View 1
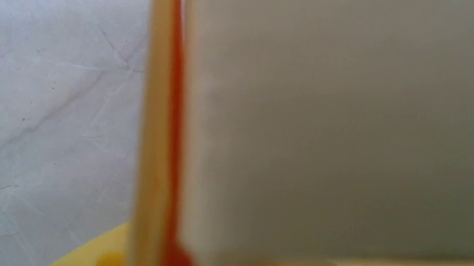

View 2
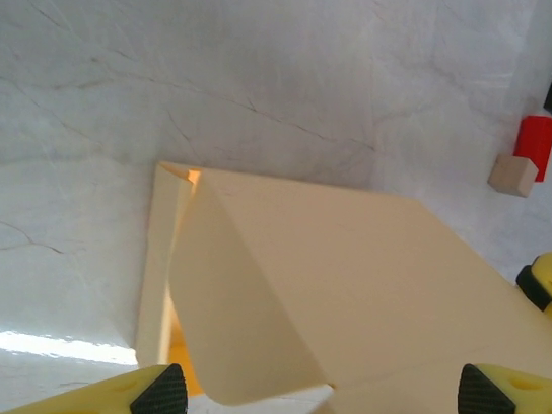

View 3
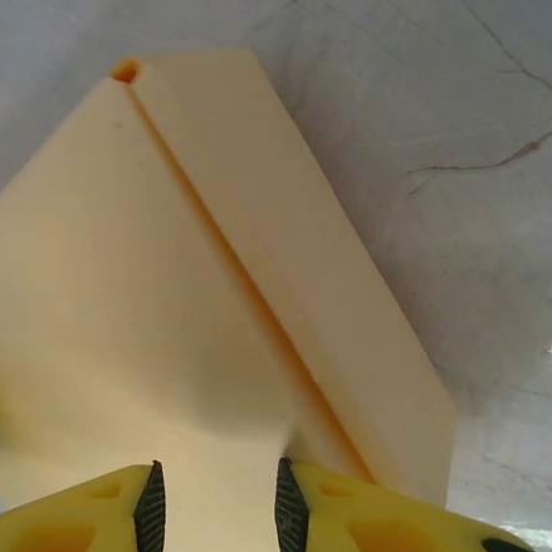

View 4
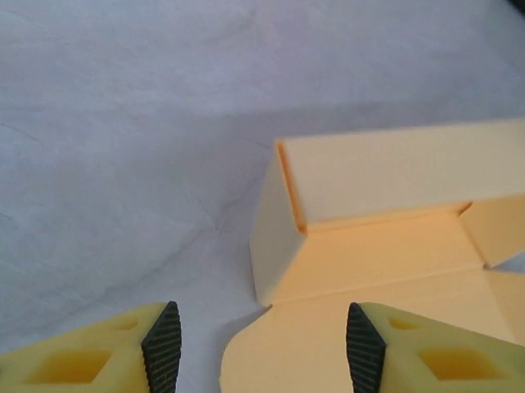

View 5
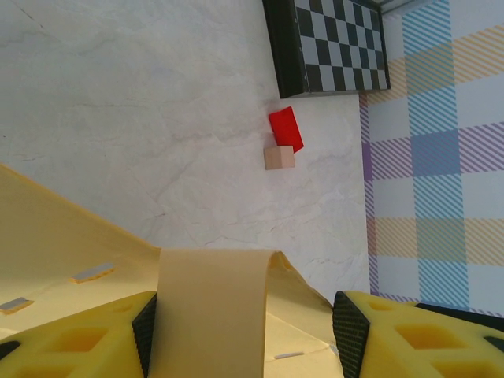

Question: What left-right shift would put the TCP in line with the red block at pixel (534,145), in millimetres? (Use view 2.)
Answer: right by 214

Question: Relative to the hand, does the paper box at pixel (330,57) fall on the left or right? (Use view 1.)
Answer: right

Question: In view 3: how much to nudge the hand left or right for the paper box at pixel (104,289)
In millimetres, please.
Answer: left by 25

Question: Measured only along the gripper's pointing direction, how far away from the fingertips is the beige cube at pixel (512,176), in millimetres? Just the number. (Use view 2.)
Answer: 290

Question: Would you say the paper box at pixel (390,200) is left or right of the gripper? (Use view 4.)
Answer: right

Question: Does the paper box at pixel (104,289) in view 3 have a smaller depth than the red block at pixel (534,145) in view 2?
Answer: Yep

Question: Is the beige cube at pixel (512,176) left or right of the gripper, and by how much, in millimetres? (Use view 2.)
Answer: right by 183

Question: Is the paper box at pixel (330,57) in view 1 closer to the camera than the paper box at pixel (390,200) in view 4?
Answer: Yep

